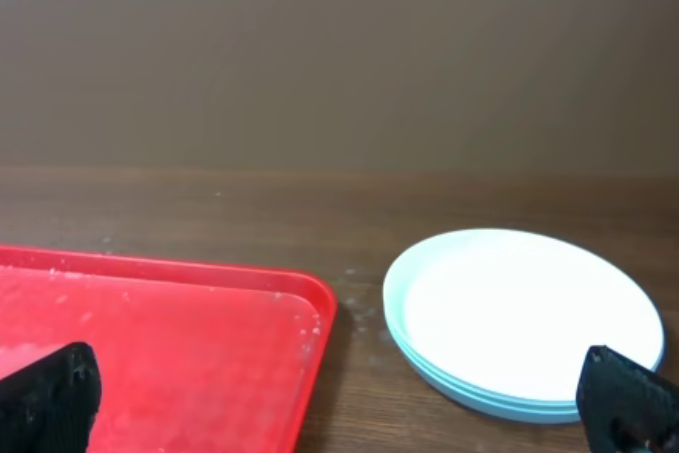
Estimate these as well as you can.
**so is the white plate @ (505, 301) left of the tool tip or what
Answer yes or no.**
No

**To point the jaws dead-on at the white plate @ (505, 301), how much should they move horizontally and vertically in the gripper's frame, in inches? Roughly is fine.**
Right 5 inches; down 7 inches

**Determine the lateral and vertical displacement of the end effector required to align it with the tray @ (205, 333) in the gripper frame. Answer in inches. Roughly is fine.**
Left 4 inches; down 7 inches

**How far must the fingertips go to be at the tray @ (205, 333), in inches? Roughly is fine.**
12 inches

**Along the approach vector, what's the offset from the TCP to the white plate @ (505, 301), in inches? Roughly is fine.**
10 inches

